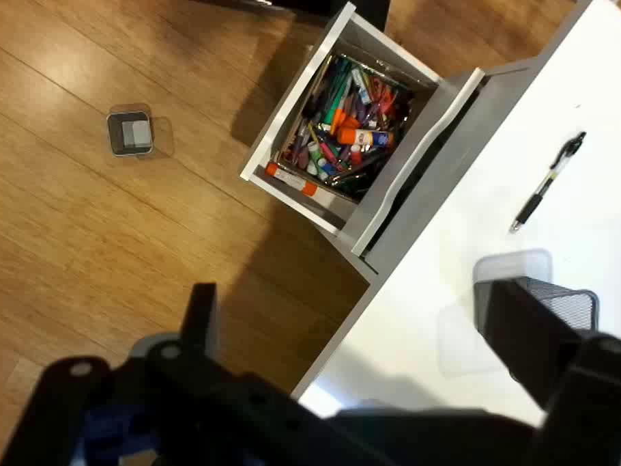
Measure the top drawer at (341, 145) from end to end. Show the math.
Real size: about 31.8 cm
Edges: (297, 211), (405, 51)
Size in pixels = sqrt((405 - 297)^2 + (211 - 51)^2) = 193 px
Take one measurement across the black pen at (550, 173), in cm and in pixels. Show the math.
Real size: about 14.2 cm
Edges: (509, 232), (581, 131)
Size in pixels = sqrt((581 - 509)^2 + (232 - 131)^2) = 124 px
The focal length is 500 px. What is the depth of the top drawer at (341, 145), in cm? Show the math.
Depth = focal length * real size / size in pixels = 500 * 31.8 / 193 = 82.4 cm
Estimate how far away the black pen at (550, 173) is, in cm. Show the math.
Depth = focal length * real size / size in pixels = 500 * 14.2 / 124 = 57.3 cm
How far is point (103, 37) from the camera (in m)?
1.198
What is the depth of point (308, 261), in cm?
136.4
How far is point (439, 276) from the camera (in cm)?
62.6
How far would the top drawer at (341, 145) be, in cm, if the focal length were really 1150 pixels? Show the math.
Depth = focal length * real size / size in pixels = 1150 * 31.8 / 193 = 189.5 cm
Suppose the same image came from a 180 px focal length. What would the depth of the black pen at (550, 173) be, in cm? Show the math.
Depth = focal length * real size / size in pixels = 180 * 14.2 / 124 = 20.6 cm
